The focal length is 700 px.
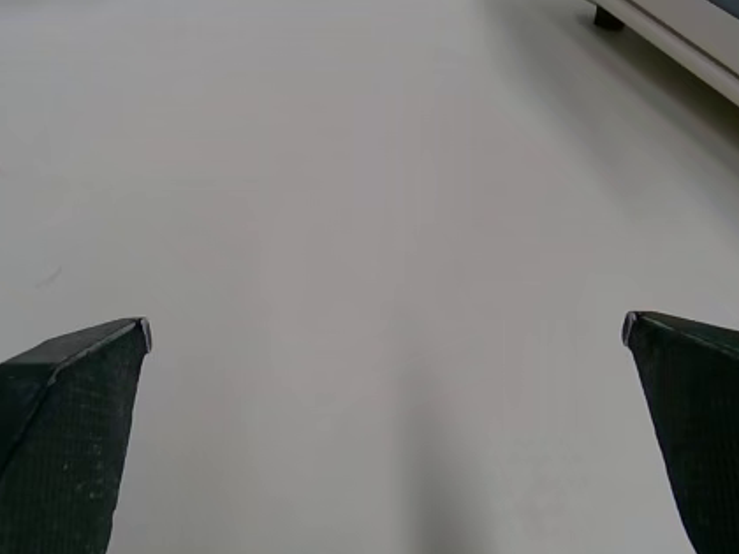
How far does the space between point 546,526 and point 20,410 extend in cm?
11.6

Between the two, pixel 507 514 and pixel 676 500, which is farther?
pixel 507 514

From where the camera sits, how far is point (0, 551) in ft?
0.191

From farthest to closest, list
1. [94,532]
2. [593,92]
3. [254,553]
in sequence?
[593,92], [254,553], [94,532]

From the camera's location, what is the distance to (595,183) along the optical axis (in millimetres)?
260

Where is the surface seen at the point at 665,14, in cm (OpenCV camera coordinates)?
(13.3, -11.8, 31.4)

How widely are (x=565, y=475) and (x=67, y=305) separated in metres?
0.129

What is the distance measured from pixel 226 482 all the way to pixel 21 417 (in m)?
0.082

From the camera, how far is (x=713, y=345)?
0.265ft

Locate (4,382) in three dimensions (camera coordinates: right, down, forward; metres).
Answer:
(-0.037, 0.011, 0.070)

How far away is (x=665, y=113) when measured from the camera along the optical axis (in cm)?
31.0

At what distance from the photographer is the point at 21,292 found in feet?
0.583

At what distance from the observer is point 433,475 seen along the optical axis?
0.508ft

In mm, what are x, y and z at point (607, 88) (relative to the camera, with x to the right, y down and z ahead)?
(110, -87, 323)

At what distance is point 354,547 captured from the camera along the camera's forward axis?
0.139 metres

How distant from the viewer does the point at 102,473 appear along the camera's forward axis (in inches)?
3.24

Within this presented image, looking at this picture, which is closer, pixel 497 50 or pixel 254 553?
pixel 254 553

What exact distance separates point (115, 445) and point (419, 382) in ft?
0.324

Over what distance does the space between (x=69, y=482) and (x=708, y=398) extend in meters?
0.072

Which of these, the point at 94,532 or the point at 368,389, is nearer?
the point at 94,532

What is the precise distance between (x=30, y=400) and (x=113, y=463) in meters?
0.021

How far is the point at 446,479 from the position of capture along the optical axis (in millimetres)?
154

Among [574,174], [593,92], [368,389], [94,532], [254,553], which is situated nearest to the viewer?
[94,532]
